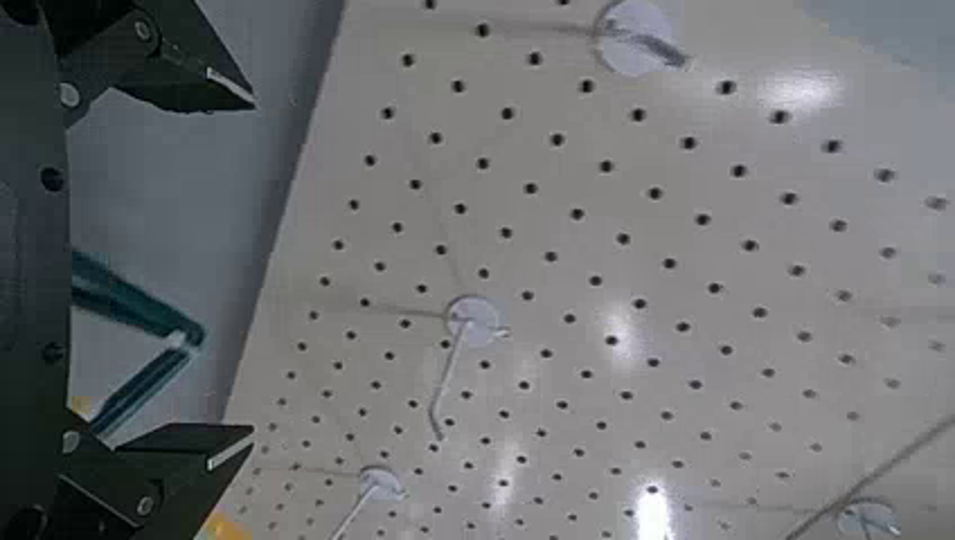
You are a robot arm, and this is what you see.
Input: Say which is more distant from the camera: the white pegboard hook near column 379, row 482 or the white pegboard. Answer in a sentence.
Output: Between the white pegboard hook near column 379, row 482 and the white pegboard, the more distant from the lens is the white pegboard hook.
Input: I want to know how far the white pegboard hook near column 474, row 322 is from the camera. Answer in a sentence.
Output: The white pegboard hook near column 474, row 322 is at a depth of 302 millimetres.
